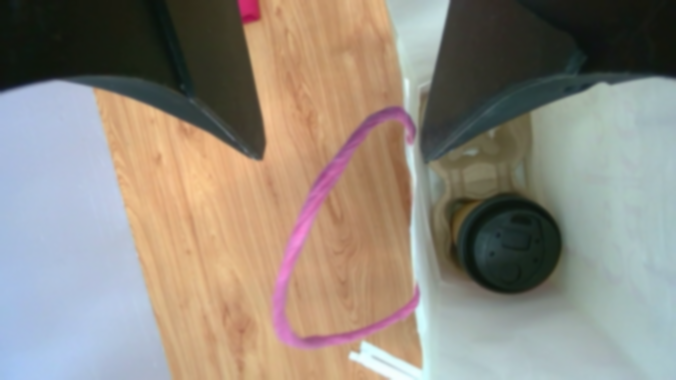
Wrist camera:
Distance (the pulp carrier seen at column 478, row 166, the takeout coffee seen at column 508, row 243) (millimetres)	92
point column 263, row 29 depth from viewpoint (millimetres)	454
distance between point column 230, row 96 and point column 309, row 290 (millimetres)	402
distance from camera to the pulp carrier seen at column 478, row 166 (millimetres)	350
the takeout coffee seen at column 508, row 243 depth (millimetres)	293
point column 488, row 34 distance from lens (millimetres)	85
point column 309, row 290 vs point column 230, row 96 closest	point column 230, row 96
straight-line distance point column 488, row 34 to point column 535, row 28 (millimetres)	21
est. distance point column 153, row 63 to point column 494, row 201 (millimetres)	295
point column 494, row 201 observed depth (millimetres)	302
